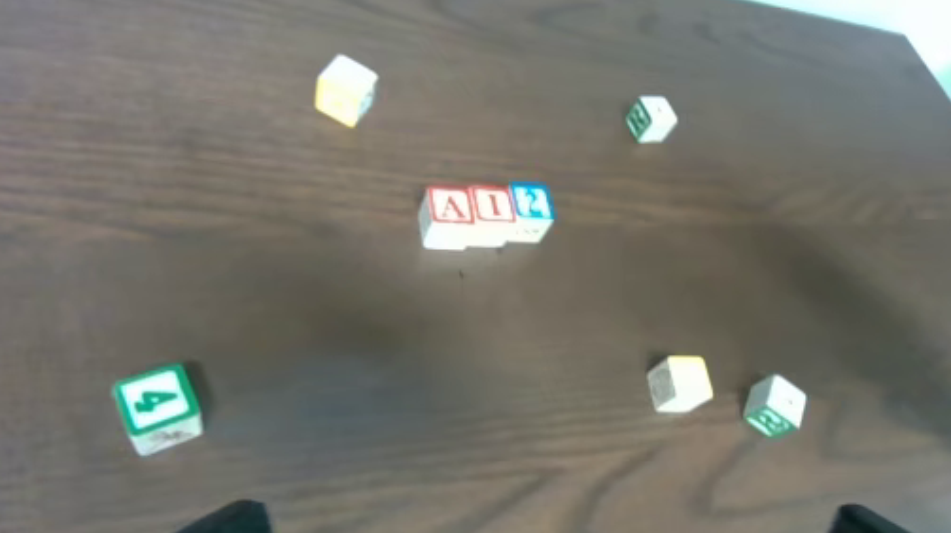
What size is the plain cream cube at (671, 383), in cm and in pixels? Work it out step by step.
True size ≈ 4.1 cm
Edges: (649, 383), (709, 383)
Size in the image = 709 - 649 = 60 px
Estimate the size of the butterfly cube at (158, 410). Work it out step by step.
True size ≈ 3.8 cm
Edges: (146, 372), (171, 446)
Size in the image = sqrt((171 - 146)^2 + (446 - 372)^2) = 78 px
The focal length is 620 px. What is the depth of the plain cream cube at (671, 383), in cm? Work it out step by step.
Depth = focal length * true size / size in the image = 620 * 4.1 / 60 = 42.4 cm
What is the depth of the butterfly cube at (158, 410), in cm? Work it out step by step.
Depth = focal length * true size / size in the image = 620 * 3.8 / 78 = 30.2 cm
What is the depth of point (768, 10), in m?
0.784
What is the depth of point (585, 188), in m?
0.505
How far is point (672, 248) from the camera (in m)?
0.512
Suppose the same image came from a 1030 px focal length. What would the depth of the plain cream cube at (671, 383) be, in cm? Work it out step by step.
Depth = focal length * true size / size in the image = 1030 * 4.1 / 60 = 70.4 cm
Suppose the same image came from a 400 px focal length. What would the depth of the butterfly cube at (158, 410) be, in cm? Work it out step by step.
Depth = focal length * true size / size in the image = 400 * 3.8 / 78 = 19.5 cm
